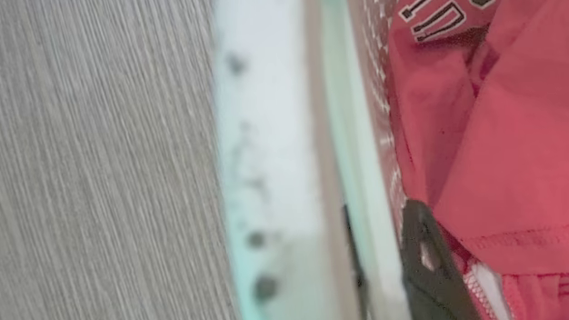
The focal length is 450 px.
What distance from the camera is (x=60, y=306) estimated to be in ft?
0.829

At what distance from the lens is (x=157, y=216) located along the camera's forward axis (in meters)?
0.241

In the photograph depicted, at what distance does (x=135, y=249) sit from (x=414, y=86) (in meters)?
0.164

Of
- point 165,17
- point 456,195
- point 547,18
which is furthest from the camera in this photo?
point 165,17

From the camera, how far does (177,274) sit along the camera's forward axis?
0.791 ft

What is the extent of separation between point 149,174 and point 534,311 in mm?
188

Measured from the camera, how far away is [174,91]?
0.237 metres

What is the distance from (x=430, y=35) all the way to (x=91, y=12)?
172 millimetres

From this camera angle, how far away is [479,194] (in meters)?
0.136

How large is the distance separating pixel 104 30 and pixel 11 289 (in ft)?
0.455

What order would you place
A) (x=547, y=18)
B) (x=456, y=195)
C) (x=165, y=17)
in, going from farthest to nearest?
1. (x=165, y=17)
2. (x=456, y=195)
3. (x=547, y=18)

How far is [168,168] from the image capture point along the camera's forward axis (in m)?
0.239

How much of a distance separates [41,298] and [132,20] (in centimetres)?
14.7

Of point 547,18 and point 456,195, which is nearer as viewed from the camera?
point 547,18

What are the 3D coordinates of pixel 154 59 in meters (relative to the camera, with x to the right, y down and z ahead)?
(-0.062, -0.050, 0.238)

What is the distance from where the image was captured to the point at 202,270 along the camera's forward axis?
0.239 metres

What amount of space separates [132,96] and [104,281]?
93 millimetres

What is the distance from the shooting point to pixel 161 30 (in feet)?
0.777

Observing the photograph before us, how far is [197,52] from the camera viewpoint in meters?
0.234

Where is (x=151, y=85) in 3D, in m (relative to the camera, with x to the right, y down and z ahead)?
(-0.063, -0.038, 0.239)

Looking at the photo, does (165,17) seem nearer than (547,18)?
No

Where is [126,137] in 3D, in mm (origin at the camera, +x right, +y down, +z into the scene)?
(-75, -12, 243)
